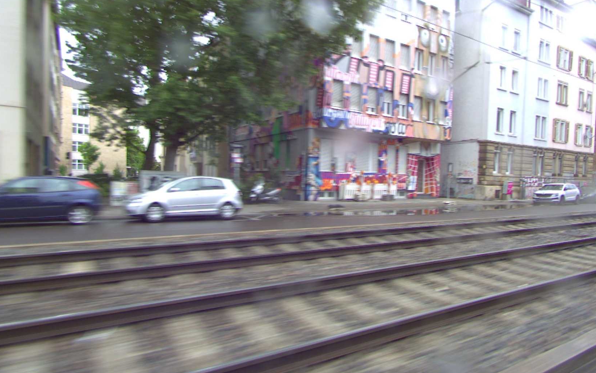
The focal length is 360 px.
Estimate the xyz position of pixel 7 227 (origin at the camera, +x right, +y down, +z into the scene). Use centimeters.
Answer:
(-798, 108, 951)

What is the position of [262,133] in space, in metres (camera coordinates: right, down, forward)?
(-2.75, -3.86, 27.03)

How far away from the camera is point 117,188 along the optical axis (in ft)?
52.1

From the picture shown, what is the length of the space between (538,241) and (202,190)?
32.5ft

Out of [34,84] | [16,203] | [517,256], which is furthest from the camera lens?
[34,84]

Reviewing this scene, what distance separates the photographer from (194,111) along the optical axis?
14.7 m

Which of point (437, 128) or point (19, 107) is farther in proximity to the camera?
point (437, 128)

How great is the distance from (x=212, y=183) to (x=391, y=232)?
6871 millimetres

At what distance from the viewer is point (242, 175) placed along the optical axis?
24.6 metres

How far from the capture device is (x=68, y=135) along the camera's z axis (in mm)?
75179

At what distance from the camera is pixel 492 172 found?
29.4 m

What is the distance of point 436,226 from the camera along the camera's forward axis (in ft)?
35.8

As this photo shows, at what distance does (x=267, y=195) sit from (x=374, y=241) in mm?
12891

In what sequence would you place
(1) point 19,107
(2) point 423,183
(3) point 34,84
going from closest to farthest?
(1) point 19,107
(3) point 34,84
(2) point 423,183

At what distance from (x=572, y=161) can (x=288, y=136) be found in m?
31.8

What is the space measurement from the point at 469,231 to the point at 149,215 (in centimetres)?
954

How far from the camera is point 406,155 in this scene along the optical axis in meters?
26.9

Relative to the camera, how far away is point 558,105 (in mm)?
34477

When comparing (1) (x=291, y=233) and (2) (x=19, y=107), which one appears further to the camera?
(2) (x=19, y=107)

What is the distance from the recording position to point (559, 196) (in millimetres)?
27149

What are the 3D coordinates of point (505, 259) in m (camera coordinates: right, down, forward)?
(3.96, 1.33, 6.99)

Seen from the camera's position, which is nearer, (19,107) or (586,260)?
(586,260)

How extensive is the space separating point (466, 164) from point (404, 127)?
8.10m
